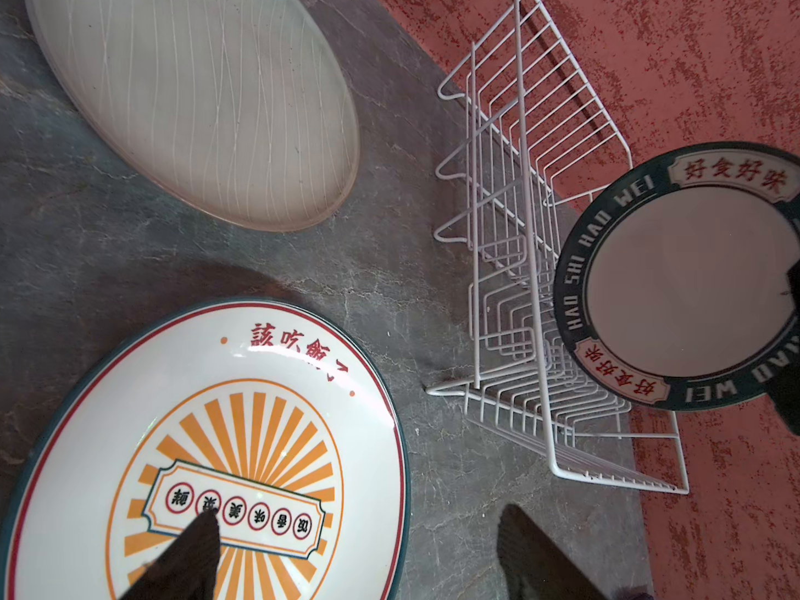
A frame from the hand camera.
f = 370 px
Prompt: Would swinging the camera right bring the sunburst plate at [206, 475] closer to the middle of the image?
Response: No.

Prompt: Suppose the arm on whichever side of the frame is closer handles the sunburst plate at [206, 475]. Is that the left-side arm?
Response: Yes.

